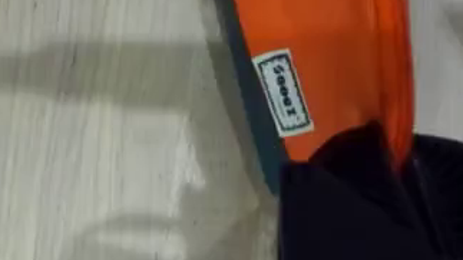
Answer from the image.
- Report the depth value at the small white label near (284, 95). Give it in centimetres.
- 20.9 cm.
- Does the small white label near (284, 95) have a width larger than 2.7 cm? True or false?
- False.
